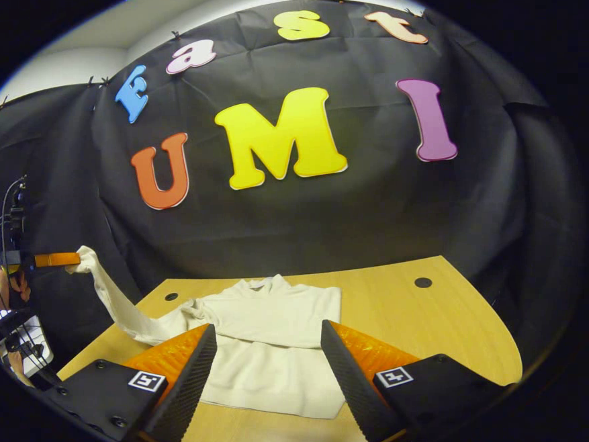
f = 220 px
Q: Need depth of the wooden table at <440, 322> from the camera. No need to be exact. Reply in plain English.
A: The wooden table at <440, 322> has a depth from the camera of 36 centimetres.
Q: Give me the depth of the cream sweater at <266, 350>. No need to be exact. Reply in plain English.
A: From where the picture was taken, the cream sweater at <266, 350> is about 37 centimetres away.
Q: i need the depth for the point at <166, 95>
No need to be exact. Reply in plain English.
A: Measured from the camera, the point at <166, 95> is 59 centimetres away.
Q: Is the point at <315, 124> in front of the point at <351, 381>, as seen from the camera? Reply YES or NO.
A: NO
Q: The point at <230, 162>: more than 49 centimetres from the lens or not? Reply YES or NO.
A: YES
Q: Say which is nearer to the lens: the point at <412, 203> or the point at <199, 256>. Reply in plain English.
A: Of the two, the point at <412, 203> and the point at <199, 256>, the one nearest the camera is the point at <412, 203>.
